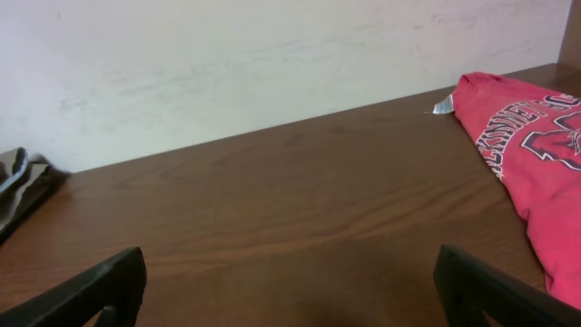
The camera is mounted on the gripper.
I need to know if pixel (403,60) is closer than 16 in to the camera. no
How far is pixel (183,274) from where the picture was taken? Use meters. about 0.330 m
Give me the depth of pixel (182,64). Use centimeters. about 55.1 cm
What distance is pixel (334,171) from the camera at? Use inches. about 17.3 in
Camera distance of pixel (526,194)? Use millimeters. about 303 mm
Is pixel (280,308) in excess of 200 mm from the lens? yes
